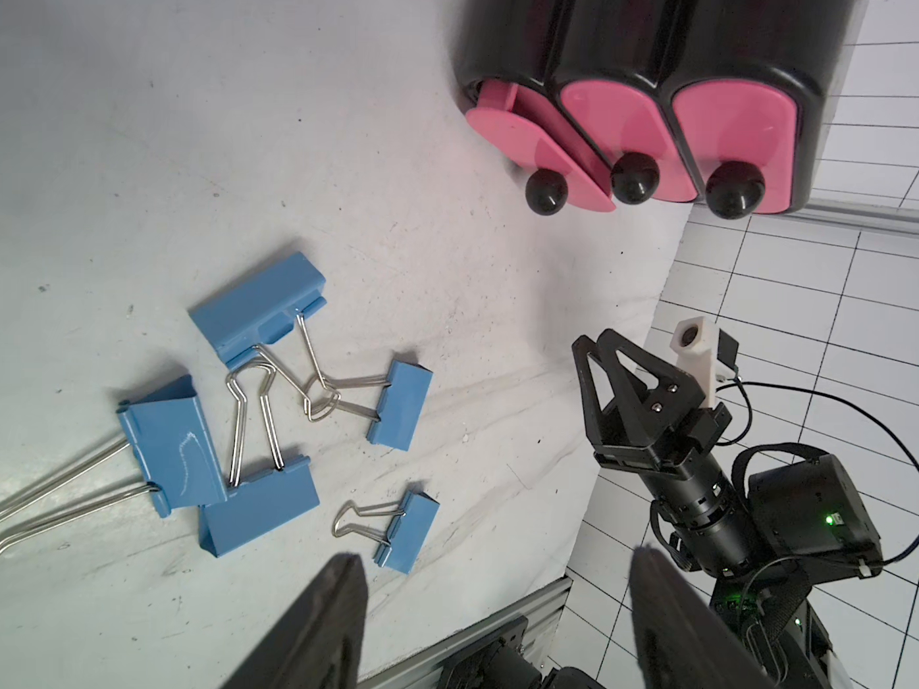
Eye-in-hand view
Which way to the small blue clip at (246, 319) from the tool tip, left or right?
Left for the small blue clip at (246, 319).

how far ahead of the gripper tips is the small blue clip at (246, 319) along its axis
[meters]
0.105 m along the approach axis.

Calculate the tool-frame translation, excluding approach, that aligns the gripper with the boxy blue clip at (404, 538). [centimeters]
Shift 5.7 cm left and 20.2 cm down.

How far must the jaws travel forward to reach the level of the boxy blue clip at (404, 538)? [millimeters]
Roughly 164 mm ahead of the tips.

